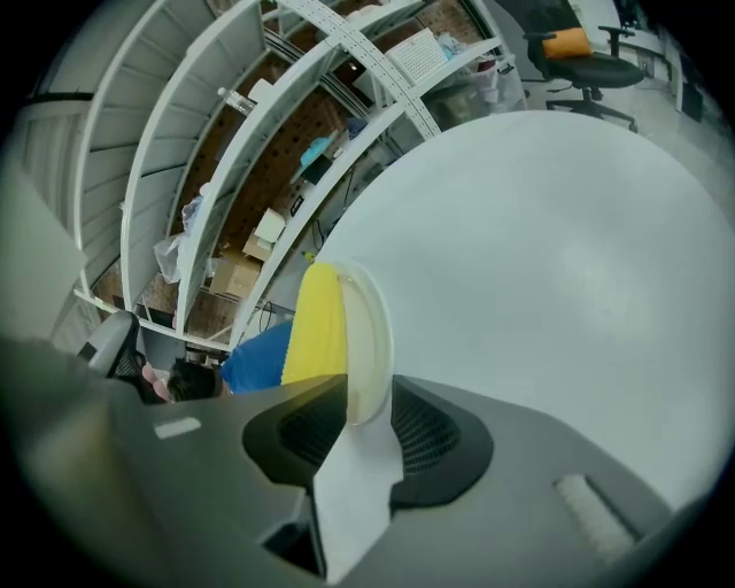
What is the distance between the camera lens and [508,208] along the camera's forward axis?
0.102 meters

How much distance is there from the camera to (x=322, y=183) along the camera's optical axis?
2.358 feet

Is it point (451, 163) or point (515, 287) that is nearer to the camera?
point (515, 287)

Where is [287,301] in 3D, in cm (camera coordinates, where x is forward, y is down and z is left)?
(149.3, 9.3, 74.5)

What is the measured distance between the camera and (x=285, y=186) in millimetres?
1106

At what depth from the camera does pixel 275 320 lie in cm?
107.3

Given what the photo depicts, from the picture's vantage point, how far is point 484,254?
0.107 metres

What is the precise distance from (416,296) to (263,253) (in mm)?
994

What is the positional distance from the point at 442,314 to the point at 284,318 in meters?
1.223

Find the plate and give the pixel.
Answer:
(371,334)

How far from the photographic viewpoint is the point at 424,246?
0.145m

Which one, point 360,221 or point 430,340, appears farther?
point 360,221

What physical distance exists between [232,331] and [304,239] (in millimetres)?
960

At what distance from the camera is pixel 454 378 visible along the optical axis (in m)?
0.096

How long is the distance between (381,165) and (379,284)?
1304 mm

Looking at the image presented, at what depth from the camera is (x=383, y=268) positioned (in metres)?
0.170

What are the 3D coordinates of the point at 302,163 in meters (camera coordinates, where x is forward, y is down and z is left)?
(0.687, -0.607, 0.318)

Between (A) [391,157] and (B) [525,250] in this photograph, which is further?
(A) [391,157]
